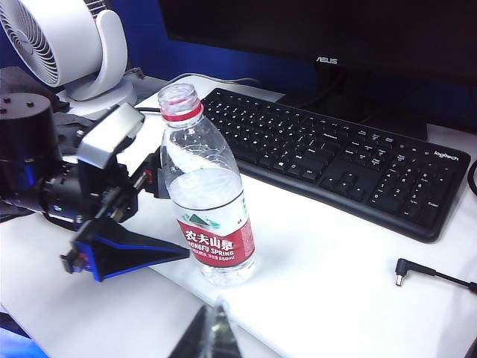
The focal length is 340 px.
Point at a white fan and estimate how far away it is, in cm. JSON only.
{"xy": [67, 40], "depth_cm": 62.8}
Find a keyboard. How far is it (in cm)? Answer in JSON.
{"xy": [395, 180], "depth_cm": 43.7}
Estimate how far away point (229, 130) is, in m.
0.565
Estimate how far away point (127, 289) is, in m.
0.434
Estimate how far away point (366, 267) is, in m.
0.378
